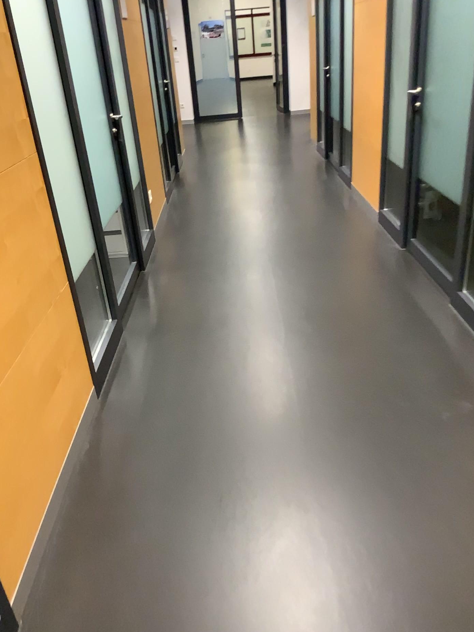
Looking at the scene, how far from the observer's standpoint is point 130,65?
3871 mm

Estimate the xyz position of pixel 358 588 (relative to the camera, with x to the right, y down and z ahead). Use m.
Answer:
(0.33, 0.75, 1.51)

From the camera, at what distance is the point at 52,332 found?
6.30 ft

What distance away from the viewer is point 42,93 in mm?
2085

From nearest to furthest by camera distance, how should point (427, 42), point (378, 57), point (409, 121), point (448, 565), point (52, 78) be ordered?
point (448, 565), point (52, 78), point (427, 42), point (409, 121), point (378, 57)

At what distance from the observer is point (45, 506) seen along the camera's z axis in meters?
1.76

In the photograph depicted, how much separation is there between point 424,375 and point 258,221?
2.53 m

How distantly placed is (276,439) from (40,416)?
87cm

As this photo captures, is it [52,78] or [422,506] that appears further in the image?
[52,78]

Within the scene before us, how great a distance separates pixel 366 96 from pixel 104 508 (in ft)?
11.8

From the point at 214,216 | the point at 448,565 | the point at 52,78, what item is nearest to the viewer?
the point at 448,565

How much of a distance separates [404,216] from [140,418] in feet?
7.66

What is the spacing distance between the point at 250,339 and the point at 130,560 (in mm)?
1357

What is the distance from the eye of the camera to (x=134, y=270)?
3.70 meters

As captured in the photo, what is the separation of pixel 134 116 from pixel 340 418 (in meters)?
2.85

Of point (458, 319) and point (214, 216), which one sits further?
point (214, 216)

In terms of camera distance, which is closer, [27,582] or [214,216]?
[27,582]

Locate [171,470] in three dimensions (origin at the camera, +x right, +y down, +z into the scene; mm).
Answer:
(-240, 561, 1985)

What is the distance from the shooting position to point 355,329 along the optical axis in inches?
110

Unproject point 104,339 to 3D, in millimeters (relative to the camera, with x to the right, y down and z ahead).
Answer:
(-674, 120, 2770)

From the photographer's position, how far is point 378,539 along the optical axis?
1.64 meters

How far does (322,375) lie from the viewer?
2452 mm

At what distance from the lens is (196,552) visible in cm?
165
